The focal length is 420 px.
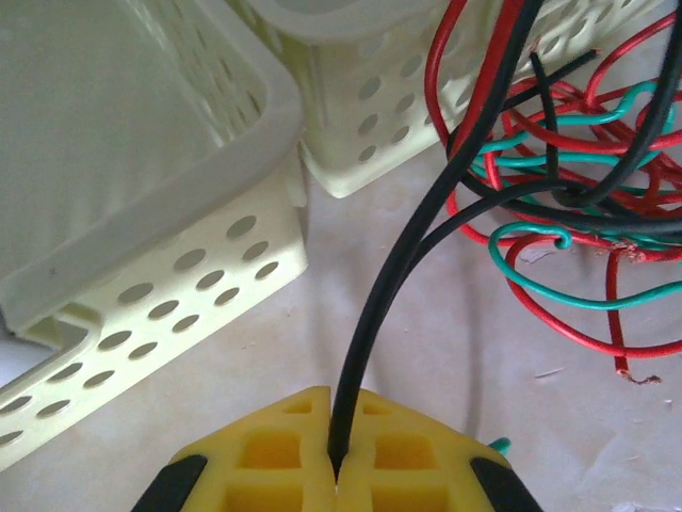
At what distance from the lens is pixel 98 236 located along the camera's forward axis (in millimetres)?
71

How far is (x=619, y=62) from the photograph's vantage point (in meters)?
0.185

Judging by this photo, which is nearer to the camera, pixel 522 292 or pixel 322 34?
pixel 322 34

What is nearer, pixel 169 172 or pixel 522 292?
pixel 522 292

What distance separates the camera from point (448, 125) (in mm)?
160

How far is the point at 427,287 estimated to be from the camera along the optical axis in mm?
149

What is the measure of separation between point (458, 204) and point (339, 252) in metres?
0.050

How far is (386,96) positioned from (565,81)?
0.348ft

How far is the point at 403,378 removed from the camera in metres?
0.137

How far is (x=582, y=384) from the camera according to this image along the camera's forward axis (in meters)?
0.132

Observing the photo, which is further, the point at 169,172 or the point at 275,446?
the point at 169,172

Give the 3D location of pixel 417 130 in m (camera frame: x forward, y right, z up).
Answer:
(0.157, 0.031, 0.048)

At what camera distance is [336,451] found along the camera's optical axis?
6.5 centimetres

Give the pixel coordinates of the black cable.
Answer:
(376,304)

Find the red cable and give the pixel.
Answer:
(614, 320)

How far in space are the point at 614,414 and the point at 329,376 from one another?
0.089 m

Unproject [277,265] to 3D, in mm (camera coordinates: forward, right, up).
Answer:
(134, -18, -2)

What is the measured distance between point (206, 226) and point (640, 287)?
0.144 m

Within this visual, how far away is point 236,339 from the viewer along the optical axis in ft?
0.483
